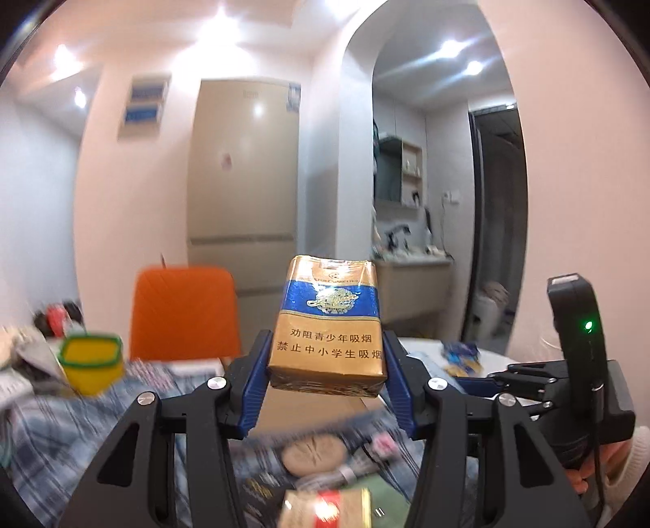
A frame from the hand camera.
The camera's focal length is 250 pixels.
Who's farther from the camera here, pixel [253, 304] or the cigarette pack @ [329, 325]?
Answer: Pixel [253, 304]
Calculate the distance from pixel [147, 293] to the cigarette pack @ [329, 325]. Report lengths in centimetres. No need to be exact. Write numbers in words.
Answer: Seventy-four centimetres
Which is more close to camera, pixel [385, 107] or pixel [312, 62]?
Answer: Pixel [312, 62]
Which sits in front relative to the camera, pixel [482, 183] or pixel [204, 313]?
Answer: Pixel [204, 313]
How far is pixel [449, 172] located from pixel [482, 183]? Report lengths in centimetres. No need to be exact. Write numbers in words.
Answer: Thirty-four centimetres
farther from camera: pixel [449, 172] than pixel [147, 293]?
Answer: Yep
